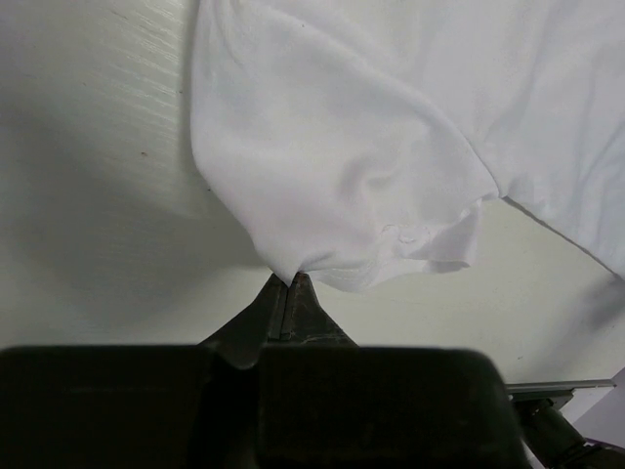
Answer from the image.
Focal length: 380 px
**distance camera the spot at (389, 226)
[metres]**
0.197 metres

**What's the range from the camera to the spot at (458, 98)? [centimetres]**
17.2 centimetres

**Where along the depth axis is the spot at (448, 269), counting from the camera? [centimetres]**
22.2 centimetres

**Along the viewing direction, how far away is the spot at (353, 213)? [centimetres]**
18.2 centimetres

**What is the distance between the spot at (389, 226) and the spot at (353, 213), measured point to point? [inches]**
1.0 inches

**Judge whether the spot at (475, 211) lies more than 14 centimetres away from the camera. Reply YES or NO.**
YES

